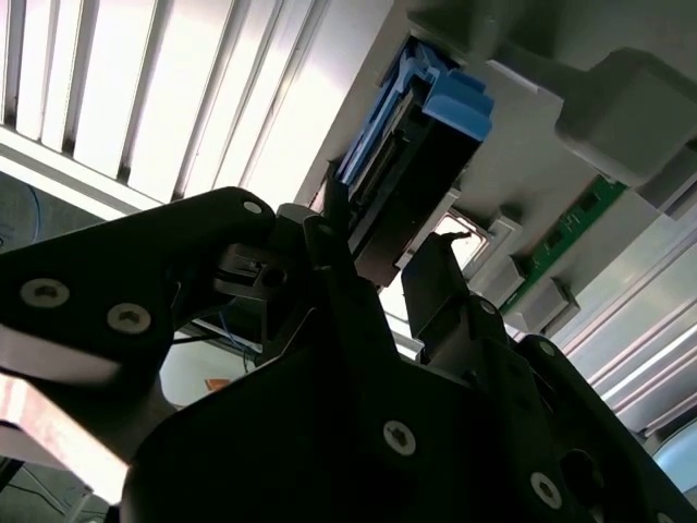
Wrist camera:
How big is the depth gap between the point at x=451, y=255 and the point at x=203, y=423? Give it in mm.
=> The gap is 78mm.
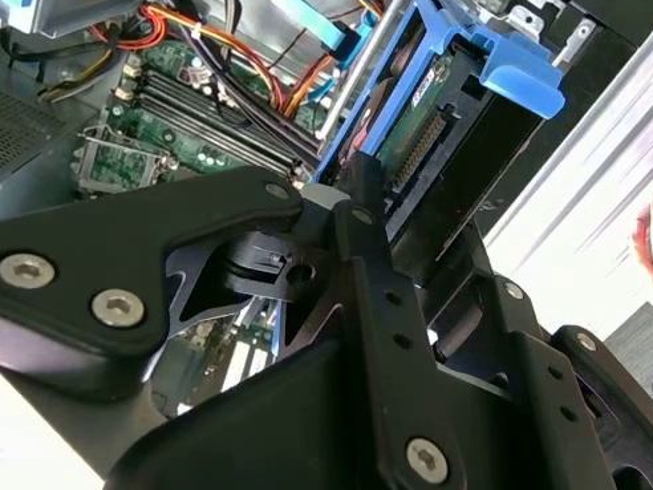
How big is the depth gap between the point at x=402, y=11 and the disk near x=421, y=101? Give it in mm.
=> The gap is 115mm.
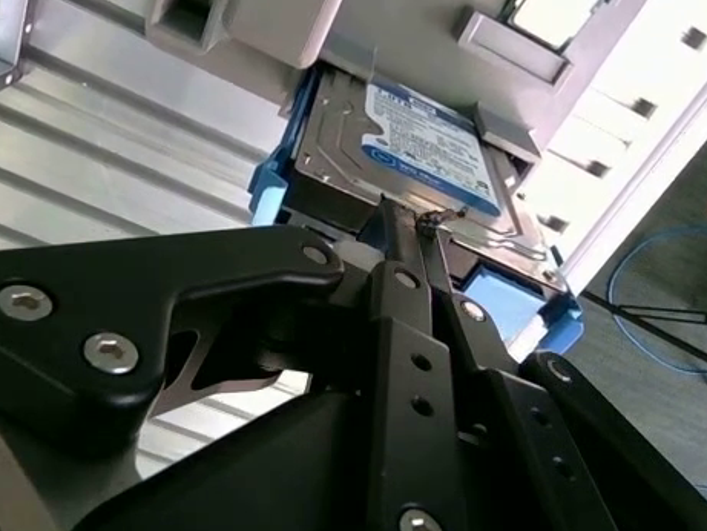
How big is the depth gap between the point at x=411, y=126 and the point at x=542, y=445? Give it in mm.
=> The gap is 176mm.
